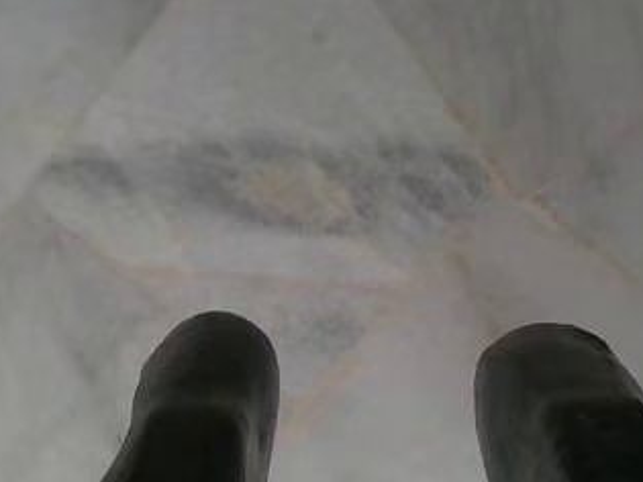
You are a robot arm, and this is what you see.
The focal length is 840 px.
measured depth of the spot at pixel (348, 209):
62 cm
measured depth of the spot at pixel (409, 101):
62 cm
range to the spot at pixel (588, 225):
59 cm
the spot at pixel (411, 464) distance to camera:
59 cm
